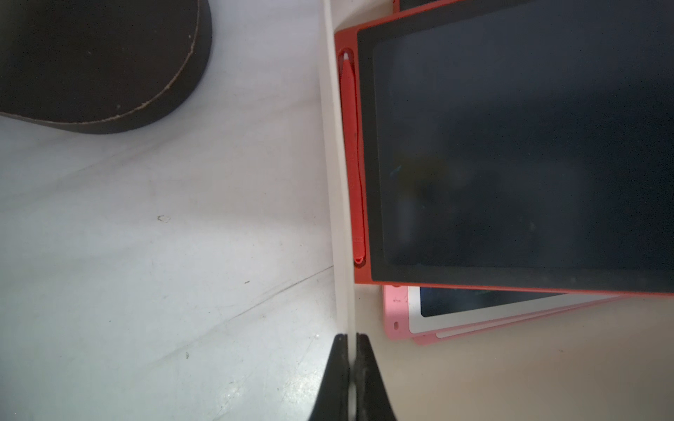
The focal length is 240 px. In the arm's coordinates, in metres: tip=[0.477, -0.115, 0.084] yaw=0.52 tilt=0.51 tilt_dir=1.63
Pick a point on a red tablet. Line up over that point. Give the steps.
Red tablet: pixel (509, 102)
Where the gripper would land: (324, 291)
Error right in the picture ≈ 0.079 m
Error up in the picture ≈ 0.099 m
Picture right, in the arm's axes = (cos(yaw), sin(yaw)) = (cos(0.52), sin(0.52)) = (0.868, 0.497)
Picture up, in the arm's axes = (-sin(yaw), cos(yaw)) = (-0.497, 0.868)
Move = error right × picture right + error up × picture up = 0.079 × (0.868, 0.497) + 0.099 × (-0.497, 0.868) = (0.019, 0.125) m
Target = tip + move = (0.477, -0.115) + (0.019, 0.125) = (0.496, 0.010) m
Distance to move = √(0.019² + 0.125²) = 0.126 m
Already lined up (within 0.02 m)? 0.126 ≥ 0.02, so no
